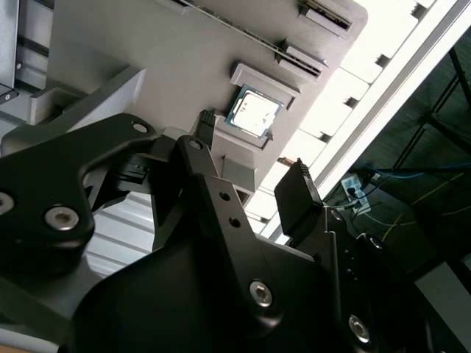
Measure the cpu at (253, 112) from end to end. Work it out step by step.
True size ≈ 3.6 cm
Opposite edges: (234, 103), (272, 122)
Apparent size = sqrt((272 - 234)^2 + (122 - 103)^2) = 42 px
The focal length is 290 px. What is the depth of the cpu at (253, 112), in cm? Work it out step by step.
Depth = focal length * true size / apparent size = 290 * 3.6 / 42 = 24.9 cm
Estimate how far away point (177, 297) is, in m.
0.064
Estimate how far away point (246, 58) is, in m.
0.233
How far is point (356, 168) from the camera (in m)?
1.247
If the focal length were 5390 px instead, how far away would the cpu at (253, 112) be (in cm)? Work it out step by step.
Depth = focal length * true size / apparent size = 5390 * 3.6 / 42 = 462.0 cm
